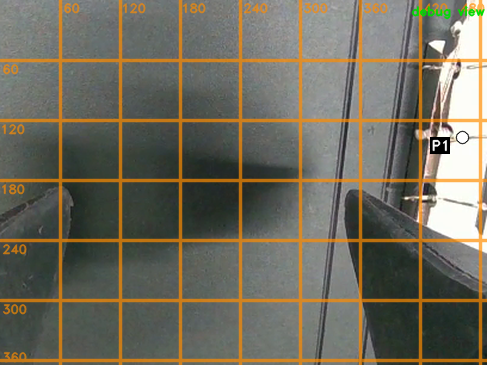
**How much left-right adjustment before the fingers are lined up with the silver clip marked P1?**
It's 3.5 inches to the right.

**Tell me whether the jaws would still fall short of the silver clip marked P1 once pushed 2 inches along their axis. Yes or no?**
No

